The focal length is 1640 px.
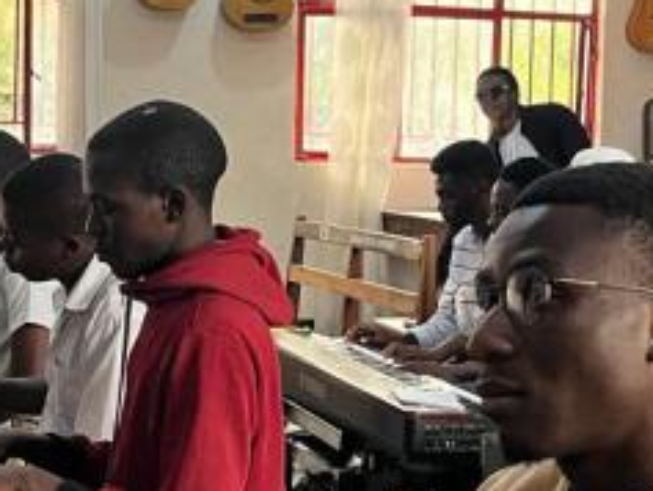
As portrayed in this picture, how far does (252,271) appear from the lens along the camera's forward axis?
2.66 meters

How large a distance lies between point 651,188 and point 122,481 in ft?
4.64

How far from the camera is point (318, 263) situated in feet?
35.0

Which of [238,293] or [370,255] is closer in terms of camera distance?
[238,293]

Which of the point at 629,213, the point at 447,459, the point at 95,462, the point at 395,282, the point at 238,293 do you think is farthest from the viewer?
the point at 395,282

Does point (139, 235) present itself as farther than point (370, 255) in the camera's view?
No

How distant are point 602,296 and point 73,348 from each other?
7.47ft

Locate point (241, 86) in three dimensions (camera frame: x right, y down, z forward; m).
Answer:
(-0.53, -0.98, 10.25)

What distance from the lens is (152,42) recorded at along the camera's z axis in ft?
32.9

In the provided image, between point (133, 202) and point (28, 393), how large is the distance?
131 centimetres

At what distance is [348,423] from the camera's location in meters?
4.68

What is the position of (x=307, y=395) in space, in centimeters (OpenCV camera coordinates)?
(-6, 46, 506)

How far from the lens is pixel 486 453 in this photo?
4268 millimetres

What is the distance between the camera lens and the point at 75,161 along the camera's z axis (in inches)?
137

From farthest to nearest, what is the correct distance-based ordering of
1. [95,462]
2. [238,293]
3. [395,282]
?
[395,282] → [95,462] → [238,293]

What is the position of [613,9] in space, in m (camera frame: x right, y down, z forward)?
(1.95, -1.60, 11.07)

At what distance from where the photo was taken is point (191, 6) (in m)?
10.0

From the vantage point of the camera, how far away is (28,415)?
389 centimetres

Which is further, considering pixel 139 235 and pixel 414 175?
pixel 414 175

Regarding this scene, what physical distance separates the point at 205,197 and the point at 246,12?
7.44 metres

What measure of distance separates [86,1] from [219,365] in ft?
25.0

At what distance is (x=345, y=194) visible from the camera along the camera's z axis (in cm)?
1022

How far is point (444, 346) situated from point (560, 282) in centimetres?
391
